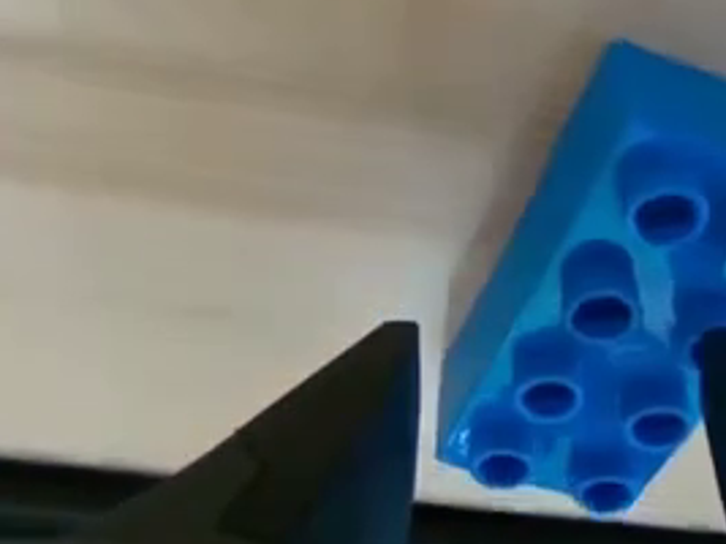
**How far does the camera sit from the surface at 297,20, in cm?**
approx. 10.3cm

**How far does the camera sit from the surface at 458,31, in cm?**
approx. 10.0cm

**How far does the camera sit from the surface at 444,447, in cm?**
approx. 11.7cm

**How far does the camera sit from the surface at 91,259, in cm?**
approx. 13.4cm

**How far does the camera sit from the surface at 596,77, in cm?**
approx. 10.1cm

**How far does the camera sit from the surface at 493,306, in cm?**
approx. 11.6cm

